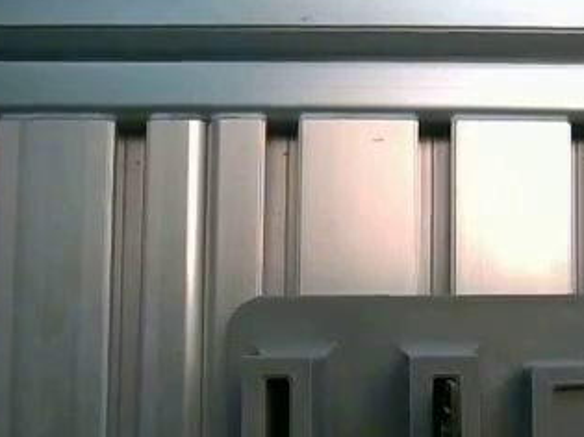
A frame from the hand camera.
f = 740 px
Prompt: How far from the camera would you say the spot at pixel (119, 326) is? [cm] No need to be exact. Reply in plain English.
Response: I'd estimate 19 cm.

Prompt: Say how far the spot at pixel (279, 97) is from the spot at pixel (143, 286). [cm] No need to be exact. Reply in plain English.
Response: I get 6 cm.

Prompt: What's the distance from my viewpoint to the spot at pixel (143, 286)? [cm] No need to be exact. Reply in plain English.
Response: About 19 cm from the camera.

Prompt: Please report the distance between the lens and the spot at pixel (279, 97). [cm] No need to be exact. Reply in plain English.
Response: The spot at pixel (279, 97) sits about 20 cm away.

